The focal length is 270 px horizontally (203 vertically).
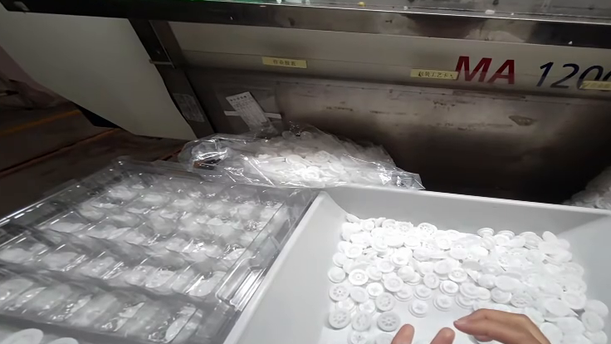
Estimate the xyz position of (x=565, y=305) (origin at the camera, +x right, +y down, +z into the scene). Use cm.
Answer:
(32.7, 22.9, 25.5)

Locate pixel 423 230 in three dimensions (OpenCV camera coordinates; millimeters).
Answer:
(195, 130, 408)

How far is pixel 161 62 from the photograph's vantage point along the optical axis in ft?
1.85

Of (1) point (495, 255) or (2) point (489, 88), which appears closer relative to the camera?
(1) point (495, 255)

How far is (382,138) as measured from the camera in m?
0.55

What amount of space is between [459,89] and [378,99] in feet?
0.46

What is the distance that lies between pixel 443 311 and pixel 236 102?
57.8cm

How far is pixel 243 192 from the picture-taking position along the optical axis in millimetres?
437

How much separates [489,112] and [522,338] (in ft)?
1.45

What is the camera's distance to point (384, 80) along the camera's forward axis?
44.0 centimetres

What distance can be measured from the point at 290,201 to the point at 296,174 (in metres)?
0.07

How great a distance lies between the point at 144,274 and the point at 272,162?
0.24 m

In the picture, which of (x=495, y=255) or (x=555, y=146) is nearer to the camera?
(x=495, y=255)

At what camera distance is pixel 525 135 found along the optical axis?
0.41 meters

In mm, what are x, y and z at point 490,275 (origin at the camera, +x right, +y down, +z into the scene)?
(257, 195, 313)

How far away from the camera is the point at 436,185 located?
22.94 inches

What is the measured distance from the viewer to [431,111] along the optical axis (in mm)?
447

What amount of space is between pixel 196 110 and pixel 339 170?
1.159ft

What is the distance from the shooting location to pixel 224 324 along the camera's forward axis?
0.28 m

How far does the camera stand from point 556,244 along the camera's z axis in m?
0.33
